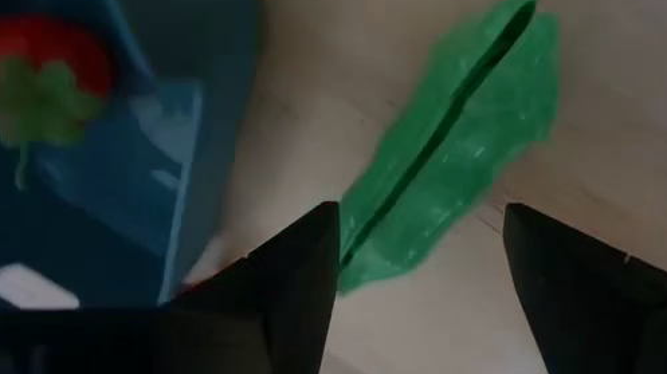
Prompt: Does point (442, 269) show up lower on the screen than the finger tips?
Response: yes

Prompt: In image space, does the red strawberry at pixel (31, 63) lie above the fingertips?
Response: yes

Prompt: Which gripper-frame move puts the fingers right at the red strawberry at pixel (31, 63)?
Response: 115 millimeters to the left, then 36 millimeters up, then 30 millimeters forward

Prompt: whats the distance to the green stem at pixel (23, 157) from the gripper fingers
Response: 171 millimeters

